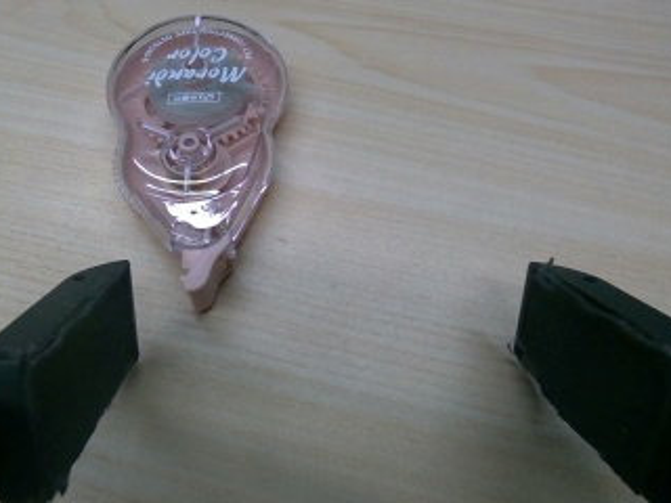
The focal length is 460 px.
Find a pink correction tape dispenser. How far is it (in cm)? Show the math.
Pixel: (196, 78)
Endpoints: (119, 147), (269, 175)
Span in the image = √((269 - 119)² + (175 - 147)²) = 153 px
Real span ≈ 4.0 cm
Distance from the camera = focal length · real span / span in the image = 460 · 4.0 / 153 = 12.0 cm
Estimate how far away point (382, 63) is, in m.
0.151
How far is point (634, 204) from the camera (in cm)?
12.4
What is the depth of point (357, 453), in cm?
9.4
